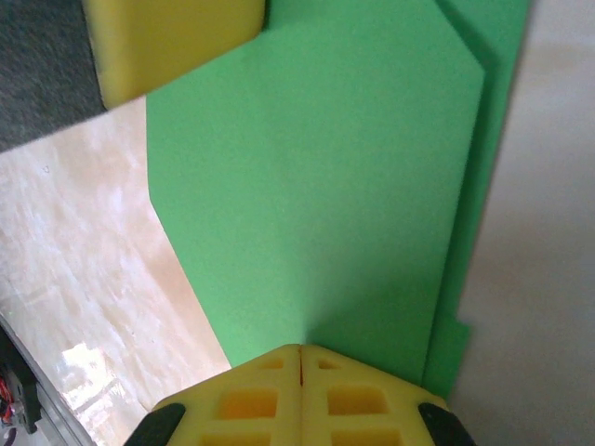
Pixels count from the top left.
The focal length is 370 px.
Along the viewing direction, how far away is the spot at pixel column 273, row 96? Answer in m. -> ~0.082 meters.
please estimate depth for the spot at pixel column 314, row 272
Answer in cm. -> ~8.5 centimeters.
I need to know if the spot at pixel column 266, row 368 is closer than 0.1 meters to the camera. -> Yes.
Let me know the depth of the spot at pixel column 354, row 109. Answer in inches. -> ~2.7 inches.
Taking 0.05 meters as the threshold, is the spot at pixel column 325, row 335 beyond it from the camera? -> Yes.
